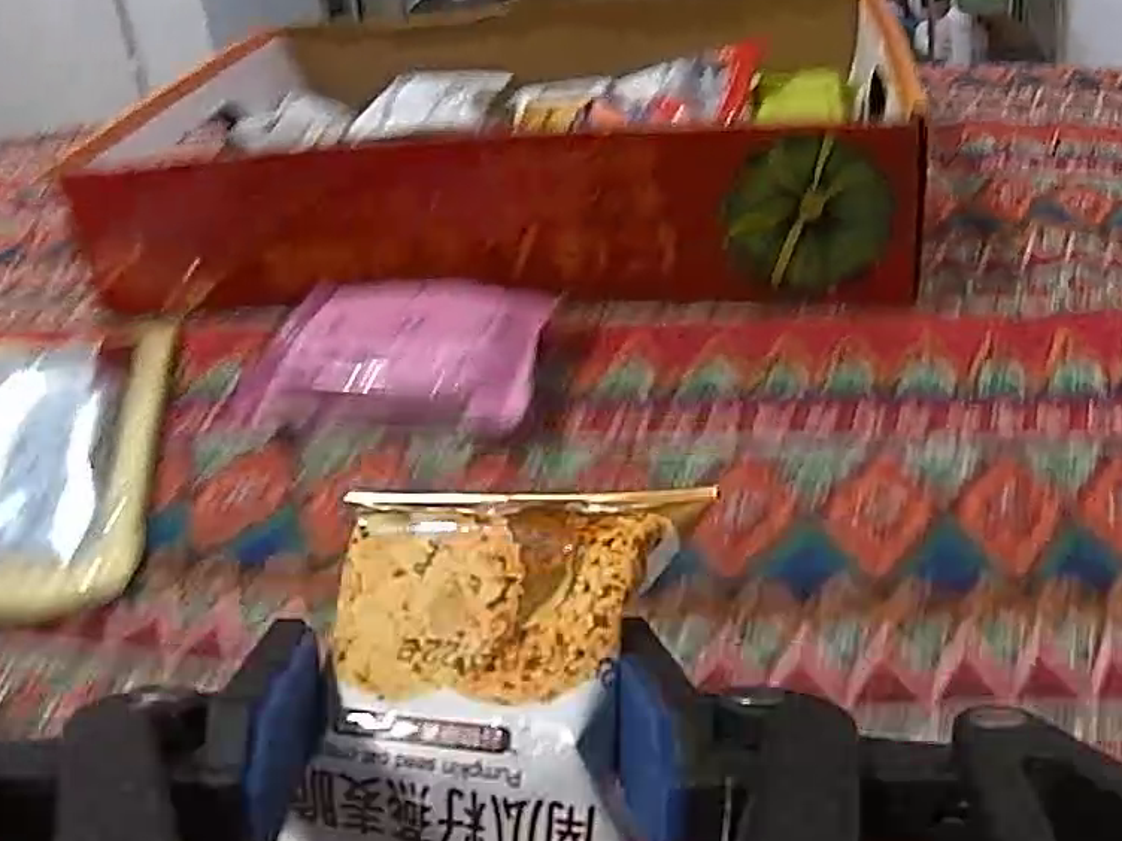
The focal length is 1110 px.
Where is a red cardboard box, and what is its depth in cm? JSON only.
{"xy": [700, 208], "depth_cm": 35.5}
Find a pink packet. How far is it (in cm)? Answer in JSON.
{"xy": [394, 355], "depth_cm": 34.3}
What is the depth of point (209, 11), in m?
2.795
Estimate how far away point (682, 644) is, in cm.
24.3
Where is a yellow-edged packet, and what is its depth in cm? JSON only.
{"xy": [29, 510], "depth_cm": 31.7}
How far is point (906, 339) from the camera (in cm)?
33.8
